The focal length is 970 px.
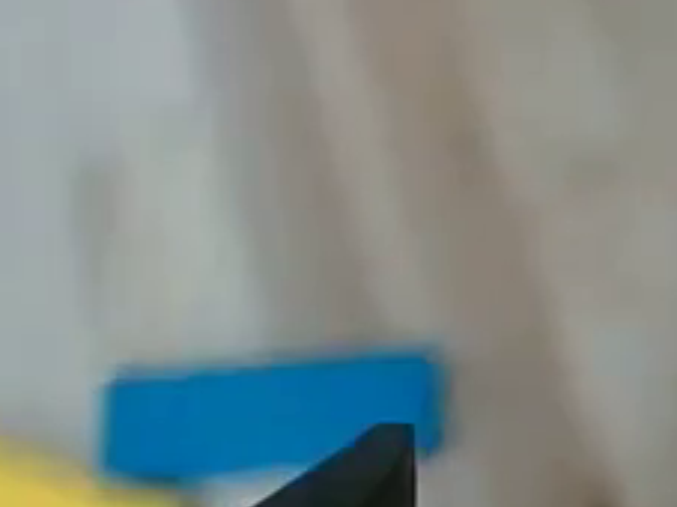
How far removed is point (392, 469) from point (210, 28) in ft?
0.825

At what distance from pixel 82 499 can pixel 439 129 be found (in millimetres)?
146

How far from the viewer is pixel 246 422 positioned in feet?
0.873

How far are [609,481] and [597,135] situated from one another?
4.09 inches

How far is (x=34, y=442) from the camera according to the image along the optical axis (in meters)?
0.290

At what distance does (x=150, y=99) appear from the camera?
31.6 cm

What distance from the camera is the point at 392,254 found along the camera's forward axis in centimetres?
28.8

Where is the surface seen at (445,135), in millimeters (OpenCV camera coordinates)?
(34, -36, 296)

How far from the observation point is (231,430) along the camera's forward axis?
0.266 m

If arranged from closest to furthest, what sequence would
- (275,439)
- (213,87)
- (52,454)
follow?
(275,439)
(52,454)
(213,87)

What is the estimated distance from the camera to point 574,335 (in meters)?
0.271

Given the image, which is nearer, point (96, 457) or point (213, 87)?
point (96, 457)

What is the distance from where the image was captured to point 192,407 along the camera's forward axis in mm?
270

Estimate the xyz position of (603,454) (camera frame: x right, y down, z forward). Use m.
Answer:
(0.074, 0.056, 0.260)

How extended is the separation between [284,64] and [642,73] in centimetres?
11.2

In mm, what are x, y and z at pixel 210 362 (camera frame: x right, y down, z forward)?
(-35, 32, 288)

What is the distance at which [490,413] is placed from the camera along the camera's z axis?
0.269 metres

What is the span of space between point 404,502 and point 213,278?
0.678 ft

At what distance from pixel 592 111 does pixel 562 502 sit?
4.65 inches

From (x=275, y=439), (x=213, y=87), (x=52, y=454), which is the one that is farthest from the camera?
(x=213, y=87)

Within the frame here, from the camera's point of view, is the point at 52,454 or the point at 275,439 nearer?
the point at 275,439

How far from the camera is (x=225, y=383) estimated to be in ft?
0.886

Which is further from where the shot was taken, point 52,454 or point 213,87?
point 213,87
